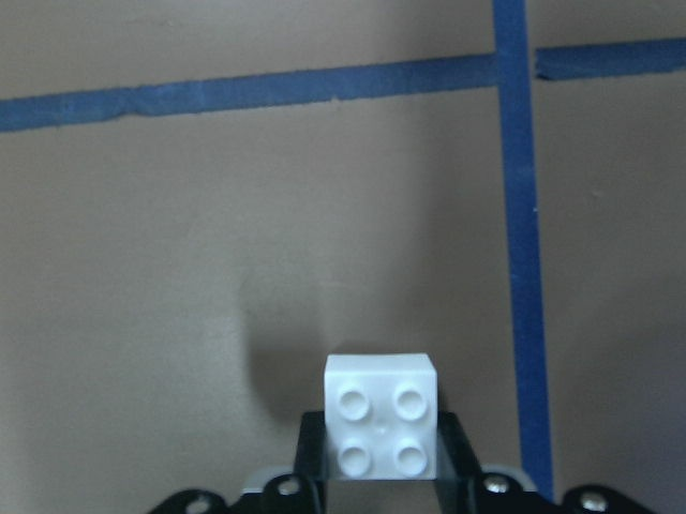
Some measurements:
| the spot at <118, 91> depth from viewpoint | 6.4 in |
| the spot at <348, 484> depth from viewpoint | 4.4 in |
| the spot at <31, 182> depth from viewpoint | 6.5 in |
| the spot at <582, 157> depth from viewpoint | 6.3 in |
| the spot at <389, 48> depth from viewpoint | 6.2 in |
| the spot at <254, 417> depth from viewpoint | 6.6 in |
